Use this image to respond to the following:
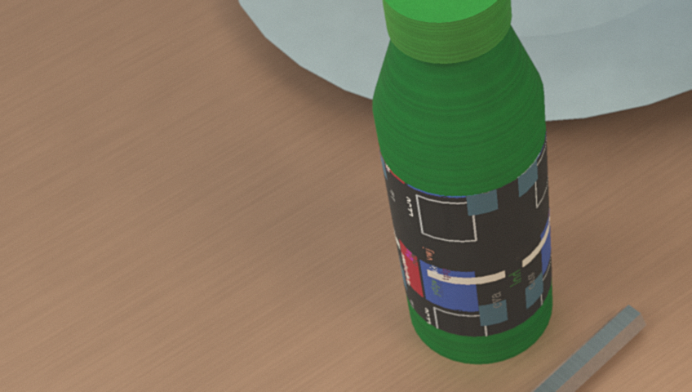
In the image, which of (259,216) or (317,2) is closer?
(259,216)

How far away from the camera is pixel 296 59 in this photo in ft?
1.556

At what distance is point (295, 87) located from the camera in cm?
48.6

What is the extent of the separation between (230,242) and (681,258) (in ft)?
0.469

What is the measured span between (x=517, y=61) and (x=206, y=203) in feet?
0.523

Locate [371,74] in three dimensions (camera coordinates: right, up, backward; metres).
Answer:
(0.009, 0.041, -0.466)

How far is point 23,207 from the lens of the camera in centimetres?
46.8

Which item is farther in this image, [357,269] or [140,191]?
[140,191]

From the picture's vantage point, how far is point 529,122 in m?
0.335

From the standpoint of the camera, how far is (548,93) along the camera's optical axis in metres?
0.450

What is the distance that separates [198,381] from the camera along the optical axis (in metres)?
0.412

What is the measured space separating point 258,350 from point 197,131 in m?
0.097

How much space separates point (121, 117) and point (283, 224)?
0.083m

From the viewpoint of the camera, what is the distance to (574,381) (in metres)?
0.387

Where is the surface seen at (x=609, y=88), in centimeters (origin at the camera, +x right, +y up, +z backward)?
(8.6, 3.5, -44.7)

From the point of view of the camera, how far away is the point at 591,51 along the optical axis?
463 mm

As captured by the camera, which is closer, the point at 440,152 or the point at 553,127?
the point at 440,152
